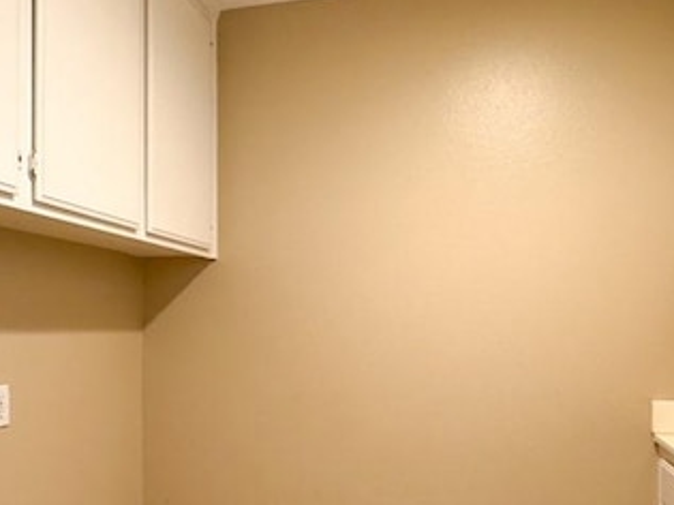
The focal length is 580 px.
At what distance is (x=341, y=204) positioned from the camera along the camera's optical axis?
2225 mm

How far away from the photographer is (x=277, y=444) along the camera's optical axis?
2.15 m

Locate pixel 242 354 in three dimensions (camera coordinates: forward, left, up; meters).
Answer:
(2.23, 0.37, -0.41)

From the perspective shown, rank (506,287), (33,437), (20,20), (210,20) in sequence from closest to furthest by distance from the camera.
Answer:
(20,20) → (33,437) → (506,287) → (210,20)

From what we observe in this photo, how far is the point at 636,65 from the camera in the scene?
6.70 ft

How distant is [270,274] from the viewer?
226 centimetres

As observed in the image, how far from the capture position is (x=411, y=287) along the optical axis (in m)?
2.11

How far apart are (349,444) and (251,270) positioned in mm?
769

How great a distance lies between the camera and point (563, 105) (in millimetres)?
2077

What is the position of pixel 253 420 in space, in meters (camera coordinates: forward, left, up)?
(2.18, 0.33, -0.66)

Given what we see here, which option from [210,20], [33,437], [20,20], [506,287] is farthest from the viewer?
[210,20]

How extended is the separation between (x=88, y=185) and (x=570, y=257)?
1530mm

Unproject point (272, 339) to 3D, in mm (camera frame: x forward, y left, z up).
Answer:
(2214, 249, -349)

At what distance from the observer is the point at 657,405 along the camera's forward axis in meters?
1.85

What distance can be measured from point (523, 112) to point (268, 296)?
44.6 inches

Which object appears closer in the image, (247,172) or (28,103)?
(28,103)

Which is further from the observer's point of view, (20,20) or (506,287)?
(506,287)

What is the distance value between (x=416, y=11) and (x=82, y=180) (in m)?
1.36

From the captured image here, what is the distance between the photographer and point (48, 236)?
1834mm

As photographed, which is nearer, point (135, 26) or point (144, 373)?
point (135, 26)

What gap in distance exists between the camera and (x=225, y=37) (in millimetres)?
2430

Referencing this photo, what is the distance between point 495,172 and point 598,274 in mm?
501

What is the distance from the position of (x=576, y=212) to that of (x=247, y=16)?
1.47 metres
